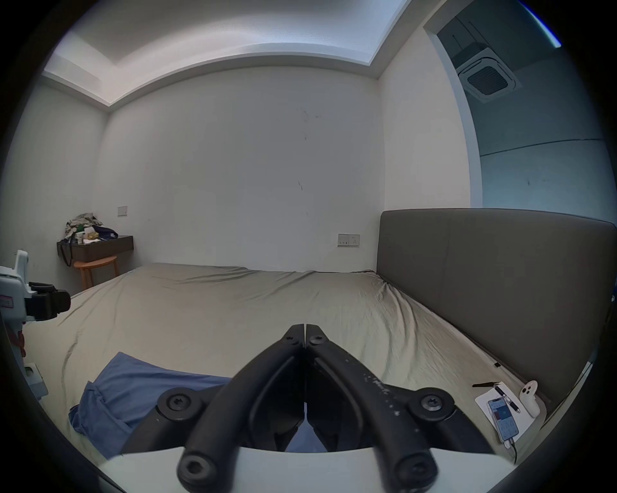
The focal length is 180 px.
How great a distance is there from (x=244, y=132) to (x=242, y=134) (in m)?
0.03

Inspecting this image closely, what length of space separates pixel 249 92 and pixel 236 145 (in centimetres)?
54.7

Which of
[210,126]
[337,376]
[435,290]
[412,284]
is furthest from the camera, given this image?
[210,126]

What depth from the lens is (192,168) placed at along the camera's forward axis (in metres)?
1.20

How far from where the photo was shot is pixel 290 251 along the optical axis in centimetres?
137.7

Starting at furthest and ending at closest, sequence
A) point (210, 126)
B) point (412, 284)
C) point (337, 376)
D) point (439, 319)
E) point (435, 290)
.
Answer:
1. point (210, 126)
2. point (412, 284)
3. point (435, 290)
4. point (439, 319)
5. point (337, 376)

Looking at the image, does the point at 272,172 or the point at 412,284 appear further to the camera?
the point at 272,172

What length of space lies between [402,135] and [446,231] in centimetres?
82.1

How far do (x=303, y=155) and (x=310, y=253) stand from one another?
29.76 inches

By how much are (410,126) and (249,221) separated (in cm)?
134.0

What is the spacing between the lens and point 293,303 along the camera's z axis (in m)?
0.86

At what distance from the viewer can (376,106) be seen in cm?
123.7

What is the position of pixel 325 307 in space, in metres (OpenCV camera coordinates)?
(0.079, 0.286, 0.833)

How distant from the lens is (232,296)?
877 mm

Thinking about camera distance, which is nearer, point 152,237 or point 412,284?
point 412,284

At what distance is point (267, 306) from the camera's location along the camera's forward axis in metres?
0.81

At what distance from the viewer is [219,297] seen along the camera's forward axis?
0.84 m

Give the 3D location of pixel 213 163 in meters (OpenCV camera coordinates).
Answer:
(-0.750, -0.659, 1.219)

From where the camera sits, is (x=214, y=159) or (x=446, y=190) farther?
(x=214, y=159)

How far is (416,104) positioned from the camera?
2.620 ft

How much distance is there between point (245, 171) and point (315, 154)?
1.784 ft

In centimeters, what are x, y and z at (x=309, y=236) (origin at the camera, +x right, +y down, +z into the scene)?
(0.6, -7.9, 137.2)

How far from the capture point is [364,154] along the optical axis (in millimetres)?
1305
